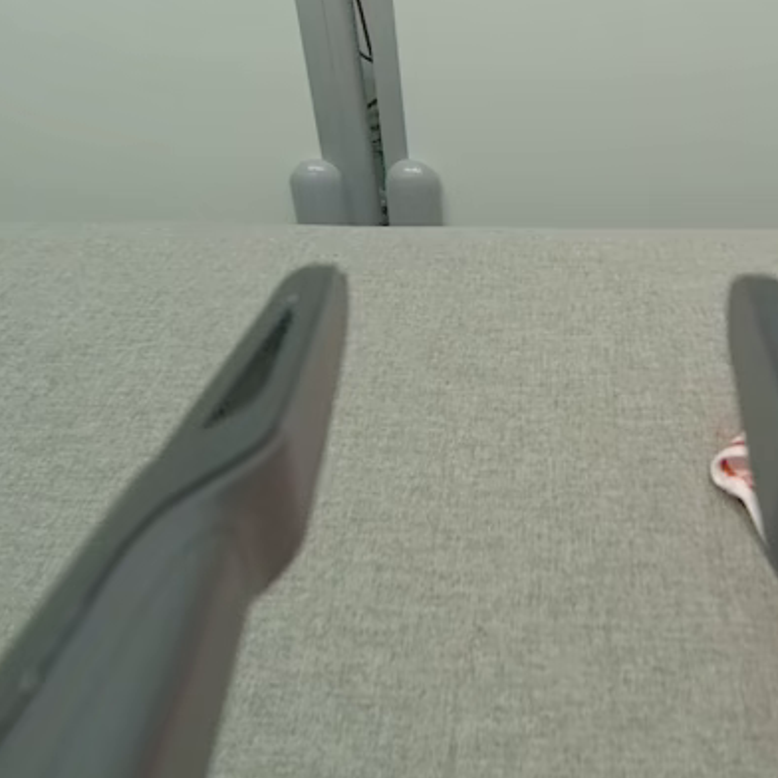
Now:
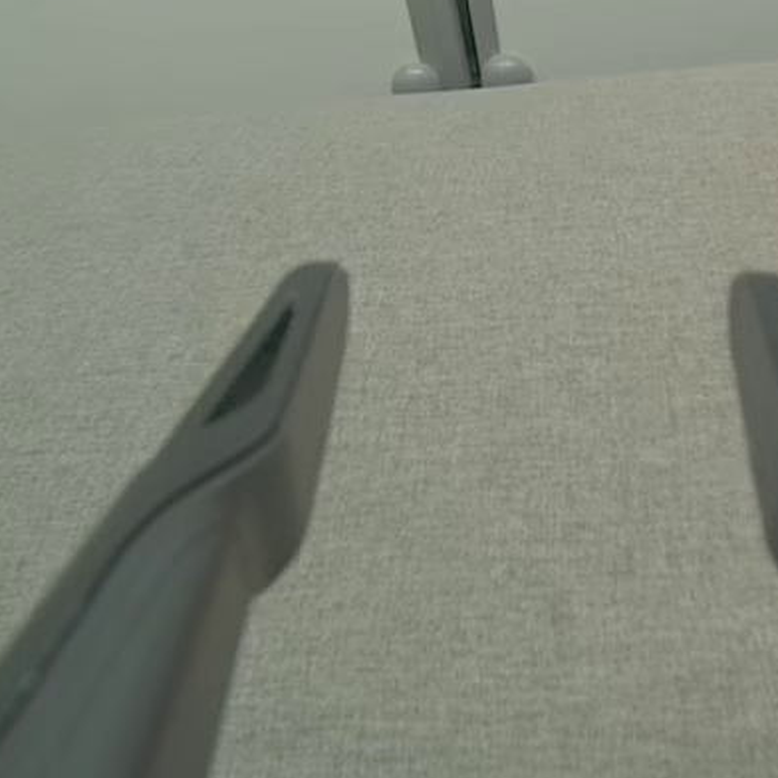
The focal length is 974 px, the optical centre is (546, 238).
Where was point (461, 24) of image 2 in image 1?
[369, 125]
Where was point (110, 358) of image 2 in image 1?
out of view
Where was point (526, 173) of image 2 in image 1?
[365, 366]
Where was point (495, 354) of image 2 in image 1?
[267, 629]
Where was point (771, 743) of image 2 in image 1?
out of view
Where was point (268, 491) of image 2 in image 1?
on the gripper
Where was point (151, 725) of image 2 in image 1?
on the gripper
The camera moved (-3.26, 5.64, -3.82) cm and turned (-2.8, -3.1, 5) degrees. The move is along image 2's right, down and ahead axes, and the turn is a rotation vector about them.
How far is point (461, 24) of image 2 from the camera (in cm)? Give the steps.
Match in image 1: (369, 125)
Lens distortion: small
With the camera's turn undone = (369, 125) rotated by (2.8, 3.1, -5) degrees = (411, 91)
Parallax in y = 91 − 24 = 67 px
Pixels from centre = 91 − 238 = -147 px
Depth = (focal length × move down − pixels from centre × move ahead) / parallax = (974 × 5.64 − (-147) × (-3.82)) / 67 = (5493.36 − 561.54) / 67 = 4931.82 / 67 = 73.6 cm
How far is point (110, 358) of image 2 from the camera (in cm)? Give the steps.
Match in image 1: out of view, so can't triangulate
Depth ≈ 30.5 cm
